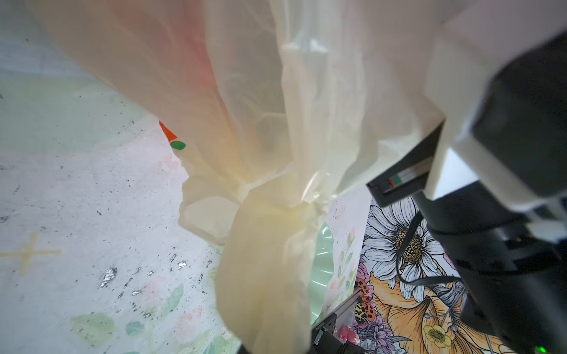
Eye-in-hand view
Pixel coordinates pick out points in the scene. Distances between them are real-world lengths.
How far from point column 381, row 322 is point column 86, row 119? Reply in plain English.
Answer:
About 966mm apart.
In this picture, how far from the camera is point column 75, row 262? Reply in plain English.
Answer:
Point column 75, row 262 sits about 173mm away.
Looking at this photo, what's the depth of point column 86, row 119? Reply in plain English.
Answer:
Roughly 164mm from the viewpoint.
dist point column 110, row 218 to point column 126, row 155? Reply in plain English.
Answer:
About 58mm, straight-line.
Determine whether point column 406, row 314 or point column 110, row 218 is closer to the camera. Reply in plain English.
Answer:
Should be point column 110, row 218.
